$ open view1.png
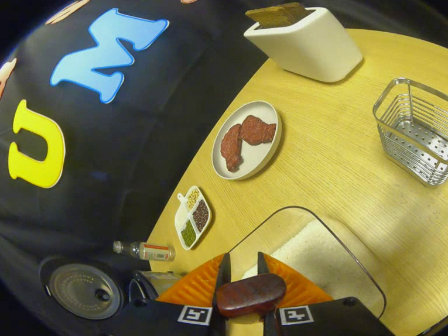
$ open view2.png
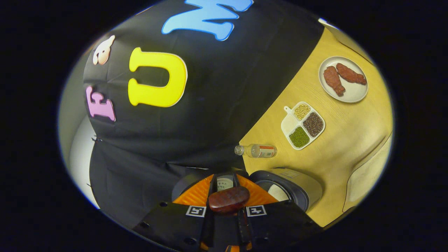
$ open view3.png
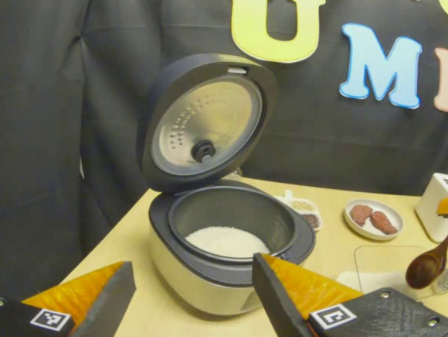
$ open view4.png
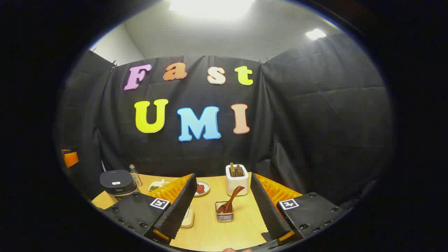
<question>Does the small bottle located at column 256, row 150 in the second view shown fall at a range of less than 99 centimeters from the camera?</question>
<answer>Yes</answer>
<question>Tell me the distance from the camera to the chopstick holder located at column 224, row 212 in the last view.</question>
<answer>34.1 centimeters</answer>
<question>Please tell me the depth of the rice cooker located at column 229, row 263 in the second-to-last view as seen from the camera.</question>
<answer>31.7 centimeters</answer>
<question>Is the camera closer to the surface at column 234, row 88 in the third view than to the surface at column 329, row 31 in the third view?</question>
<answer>Yes</answer>
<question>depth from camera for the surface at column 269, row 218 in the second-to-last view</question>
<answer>47.8 centimeters</answer>
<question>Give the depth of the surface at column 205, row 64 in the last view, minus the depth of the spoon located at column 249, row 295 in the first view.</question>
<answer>91.2 centimeters</answer>
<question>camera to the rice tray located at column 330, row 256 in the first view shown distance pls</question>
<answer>19.3 centimeters</answer>
